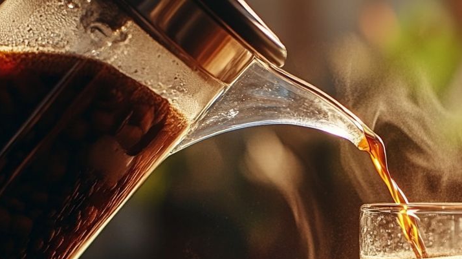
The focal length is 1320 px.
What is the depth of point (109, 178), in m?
0.43
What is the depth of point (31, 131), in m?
0.41
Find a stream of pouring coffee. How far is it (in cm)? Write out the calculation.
Pixel: (394, 189)
Edge pixels: (363, 126), (424, 256)
Apparent size = sqrt((424 - 363)^2 + (256 - 126)^2) = 144 px
Actual size: about 5.2 cm
Distance from the camera = focal length * actual size / apparent size = 1320 * 5.2 / 144 = 47.7 cm
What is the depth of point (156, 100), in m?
0.42
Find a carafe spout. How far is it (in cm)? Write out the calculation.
Pixel: (274, 106)
Edge pixels: (209, 106), (362, 123)
Apparent size = sqrt((362 - 209)^2 + (123 - 106)^2) = 154 px
Actual size: about 5.3 cm
Distance from the camera = focal length * actual size / apparent size = 1320 * 5.3 / 154 = 45.4 cm
